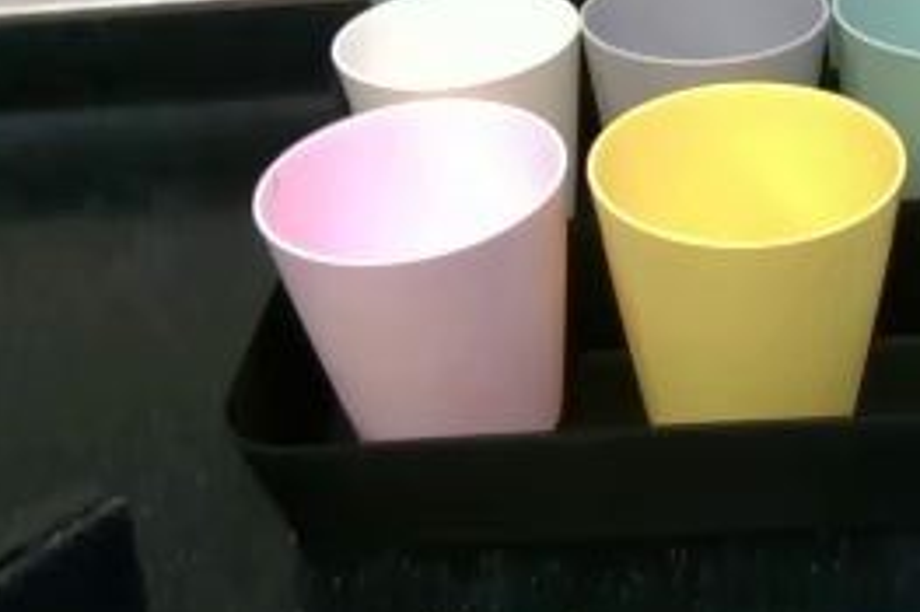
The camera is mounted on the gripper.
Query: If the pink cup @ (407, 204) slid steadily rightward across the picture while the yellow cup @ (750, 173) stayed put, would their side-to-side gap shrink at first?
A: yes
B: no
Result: A: yes
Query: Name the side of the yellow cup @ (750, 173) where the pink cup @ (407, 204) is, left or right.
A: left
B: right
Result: A: left
